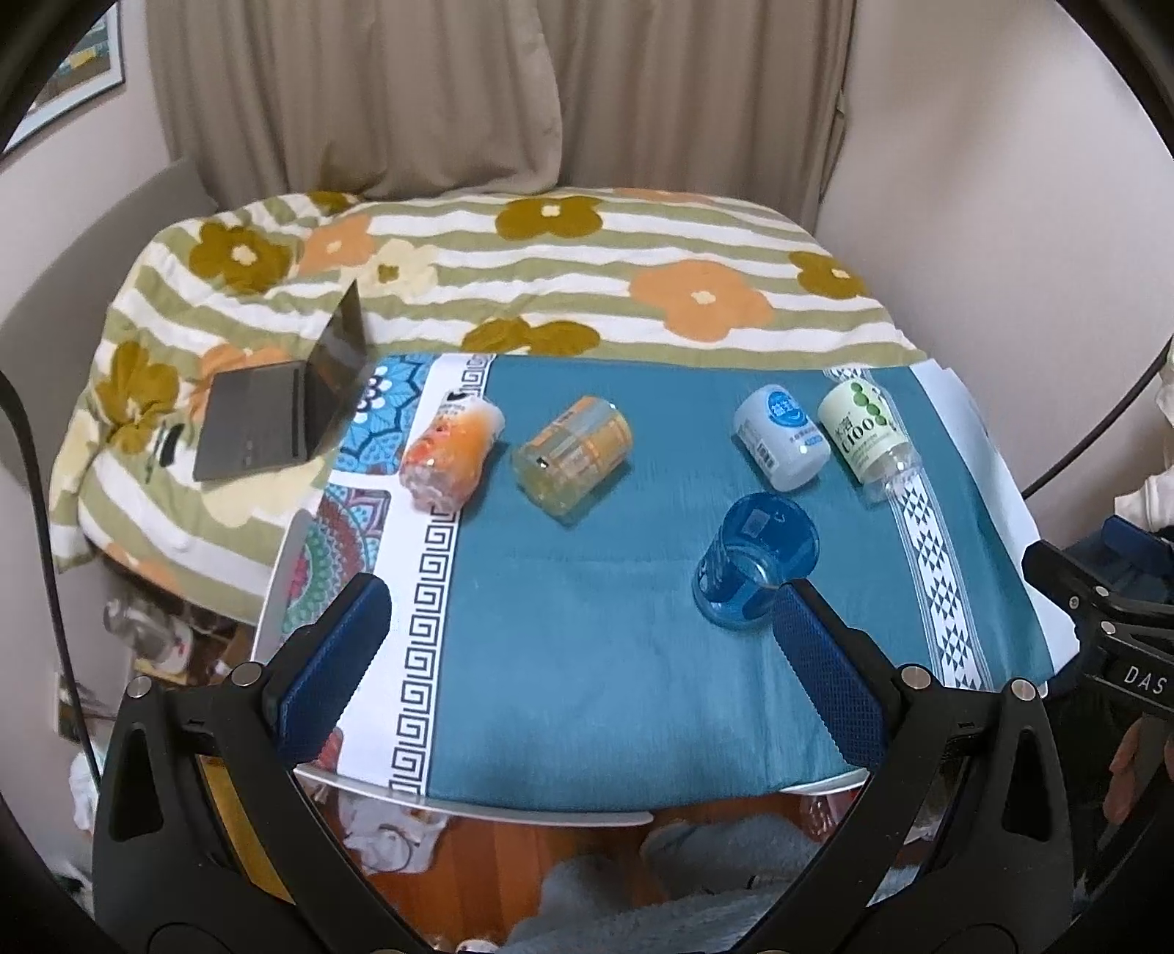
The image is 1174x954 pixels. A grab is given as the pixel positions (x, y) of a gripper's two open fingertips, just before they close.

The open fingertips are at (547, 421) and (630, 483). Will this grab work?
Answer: Yes

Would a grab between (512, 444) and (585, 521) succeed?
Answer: Yes

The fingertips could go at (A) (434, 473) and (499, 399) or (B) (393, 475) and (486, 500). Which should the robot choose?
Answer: B

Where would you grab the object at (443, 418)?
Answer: [[398, 462], [499, 480]]

